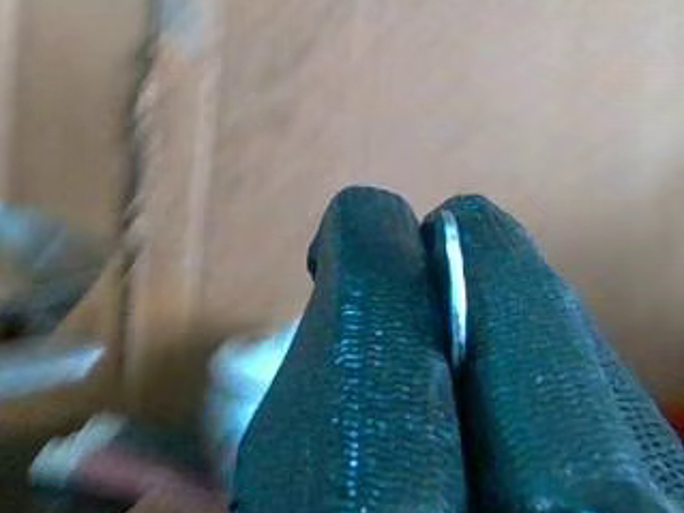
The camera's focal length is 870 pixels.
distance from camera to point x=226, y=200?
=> 63.9 centimeters from the camera.
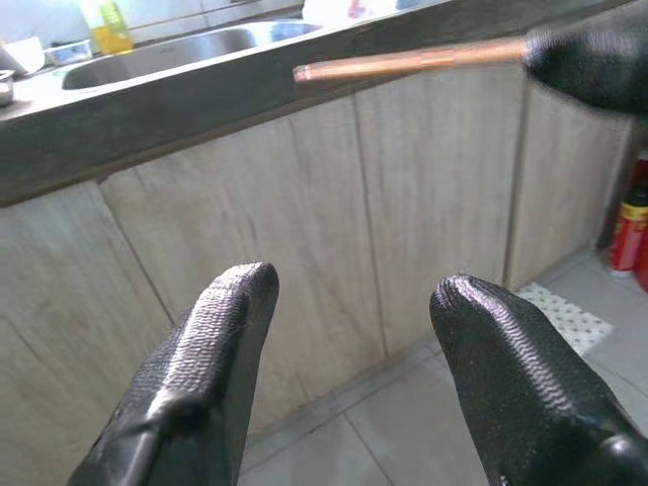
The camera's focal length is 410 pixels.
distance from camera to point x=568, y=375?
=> 6.1 centimeters from the camera.
